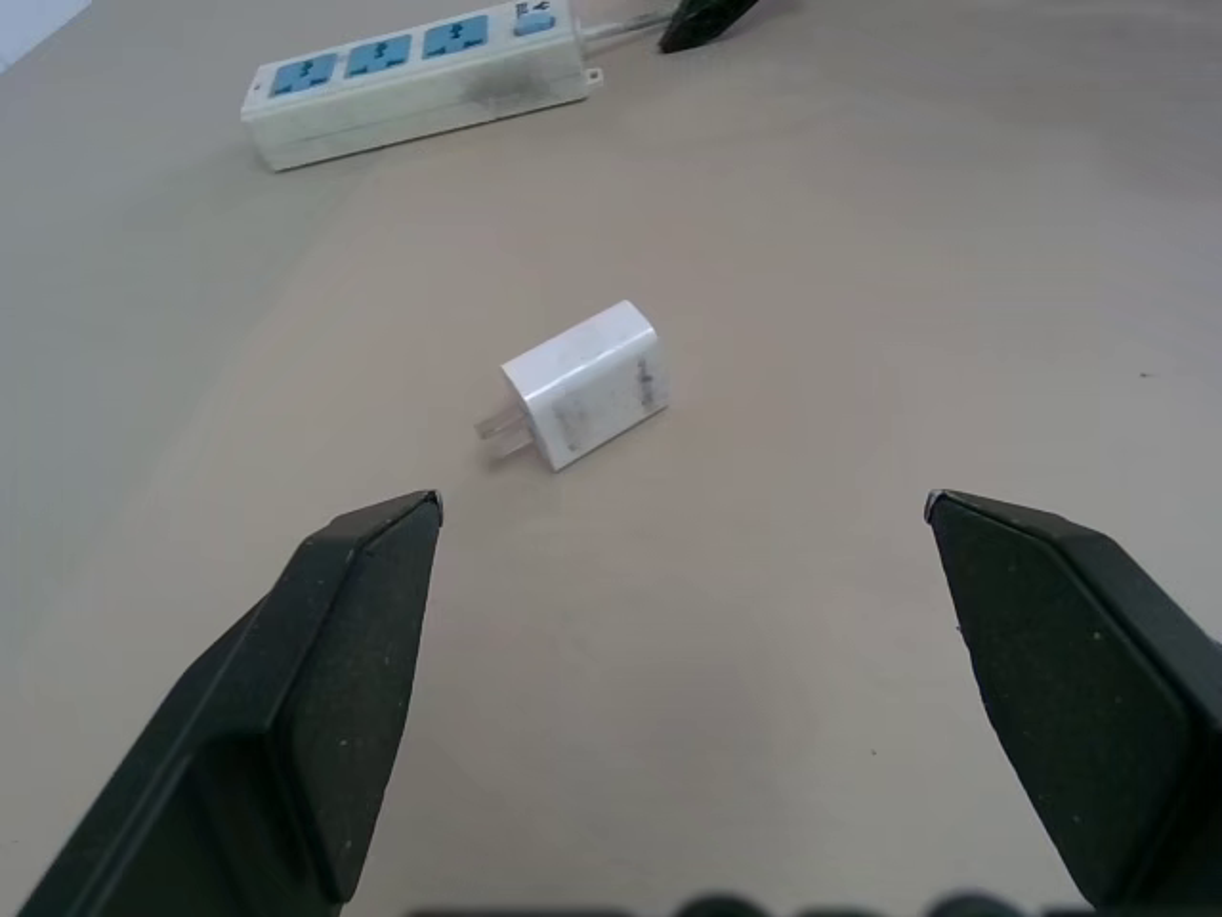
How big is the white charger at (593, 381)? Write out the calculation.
Physical size ≈ 6.0 cm
Edges: (490, 439), (659, 346)
Size in the image = √((659 - 490)² + (439 - 346)²) = 193 px
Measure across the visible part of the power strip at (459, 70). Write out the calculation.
Physical size ≈ 16.6 cm
Edges: (244, 122), (580, 42)
Size in the image = √((580 - 244)² + (122 - 42)²) = 345 px
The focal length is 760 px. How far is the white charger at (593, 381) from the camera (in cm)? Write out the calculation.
Distance from the camera = focal length · physical size / size in the image = 760 · 6.0 / 193 = 23.6 cm
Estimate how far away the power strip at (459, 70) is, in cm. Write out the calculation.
Distance from the camera = focal length · physical size / size in the image = 760 · 16.6 / 345 = 36.6 cm
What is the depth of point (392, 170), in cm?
36.2
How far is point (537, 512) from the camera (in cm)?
22.6
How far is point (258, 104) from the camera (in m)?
0.360
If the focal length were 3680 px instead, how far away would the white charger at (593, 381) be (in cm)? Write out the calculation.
Distance from the camera = focal length · physical size / size in the image = 3680 · 6.0 / 193 = 114.4 cm
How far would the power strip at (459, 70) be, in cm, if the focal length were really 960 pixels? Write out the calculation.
Distance from the camera = focal length · physical size / size in the image = 960 · 16.6 / 345 = 46.2 cm
